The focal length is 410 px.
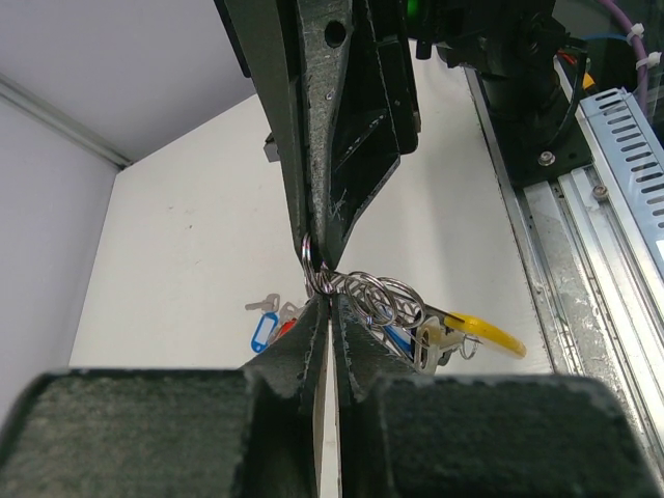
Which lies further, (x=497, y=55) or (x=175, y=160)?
(x=175, y=160)

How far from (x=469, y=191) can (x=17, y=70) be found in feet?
2.57

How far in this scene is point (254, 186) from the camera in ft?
1.94

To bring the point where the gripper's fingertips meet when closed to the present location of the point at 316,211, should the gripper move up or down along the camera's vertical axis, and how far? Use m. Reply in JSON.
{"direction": "up", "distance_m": 0.032}

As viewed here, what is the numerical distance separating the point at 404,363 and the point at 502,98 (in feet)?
1.22

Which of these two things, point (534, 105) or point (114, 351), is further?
point (114, 351)

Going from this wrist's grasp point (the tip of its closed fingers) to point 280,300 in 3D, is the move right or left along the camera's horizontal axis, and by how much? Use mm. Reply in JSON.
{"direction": "left", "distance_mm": 61}

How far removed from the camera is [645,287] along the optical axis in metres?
0.30

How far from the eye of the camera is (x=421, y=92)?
49.5cm

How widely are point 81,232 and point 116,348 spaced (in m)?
0.29

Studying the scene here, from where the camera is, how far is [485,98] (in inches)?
16.74

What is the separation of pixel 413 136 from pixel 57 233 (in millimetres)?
770

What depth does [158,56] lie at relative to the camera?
2.249ft

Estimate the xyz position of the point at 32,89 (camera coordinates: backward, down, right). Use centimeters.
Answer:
(-73.4, -29.8, -54.7)

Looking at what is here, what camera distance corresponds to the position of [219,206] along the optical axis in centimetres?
61.7

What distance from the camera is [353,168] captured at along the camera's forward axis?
168mm

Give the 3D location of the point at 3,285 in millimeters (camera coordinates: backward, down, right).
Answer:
(-638, 52, -522)

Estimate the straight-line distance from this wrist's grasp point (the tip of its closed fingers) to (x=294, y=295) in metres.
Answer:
0.33

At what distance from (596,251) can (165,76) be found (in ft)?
2.36

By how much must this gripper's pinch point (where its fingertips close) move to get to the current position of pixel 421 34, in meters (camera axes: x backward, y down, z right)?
(-0.108, -0.157, 0.057)

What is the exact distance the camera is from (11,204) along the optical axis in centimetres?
68.3

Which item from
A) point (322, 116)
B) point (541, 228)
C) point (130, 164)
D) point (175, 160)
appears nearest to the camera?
point (322, 116)

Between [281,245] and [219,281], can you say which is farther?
[219,281]

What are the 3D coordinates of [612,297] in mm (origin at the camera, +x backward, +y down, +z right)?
(-312, 34, 217)

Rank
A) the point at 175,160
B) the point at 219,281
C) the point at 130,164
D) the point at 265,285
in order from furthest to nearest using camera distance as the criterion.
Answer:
the point at 130,164 > the point at 175,160 > the point at 219,281 > the point at 265,285

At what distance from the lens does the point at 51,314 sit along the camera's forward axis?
0.69m

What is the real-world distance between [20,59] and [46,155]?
0.533ft
